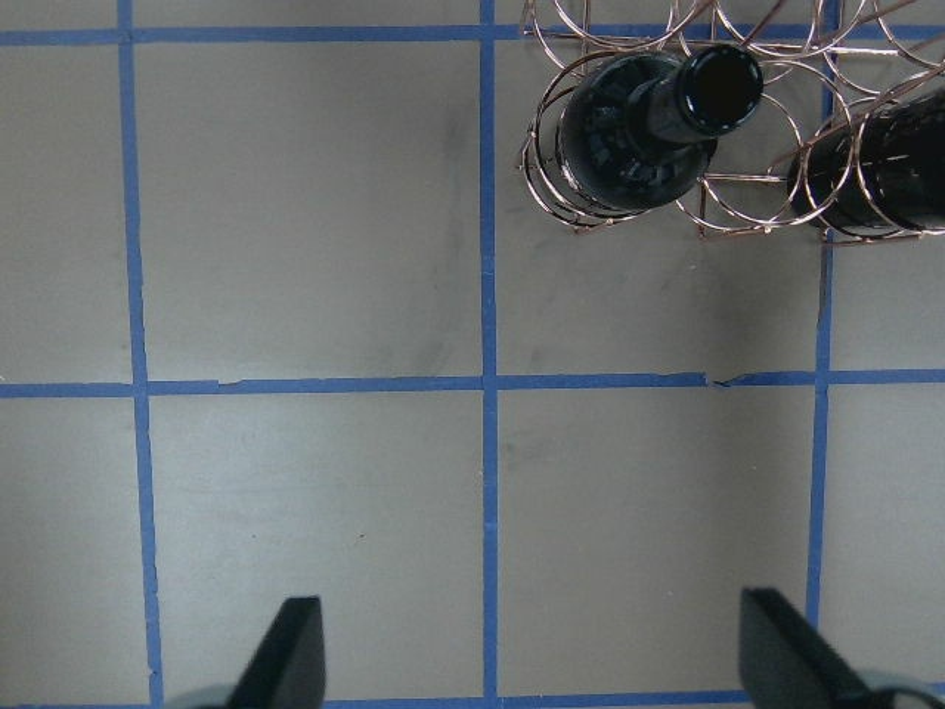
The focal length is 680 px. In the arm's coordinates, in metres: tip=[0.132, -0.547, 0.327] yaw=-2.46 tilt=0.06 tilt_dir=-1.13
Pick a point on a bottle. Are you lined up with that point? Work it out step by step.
Bottle: at (641, 124)
Spot straight below the gripper: (488, 421)
Gap right in the picture: about 0.057 m
Gap up in the picture: about 0.147 m
Picture right, in the arm's axes = (cos(yaw), sin(yaw)) = (cos(-2.46), sin(-2.46)) = (-0.777, -0.630)
Picture up, in the arm's axes = (-sin(yaw), cos(yaw)) = (0.630, -0.777)
Move = gap right * picture right + gap up * picture up = 0.057 * (-0.777, -0.630) + 0.147 * (0.630, -0.777) = (0.048, -0.150) m
Goal = tip + move = (0.132, -0.547) + (0.048, -0.150) = (0.180, -0.697) m
Distance to move = sqrt(0.048^2 + (-0.150)^2) = 0.157 m
Lined up (within 0.02 m)? 0.157 >= 0.02, so no
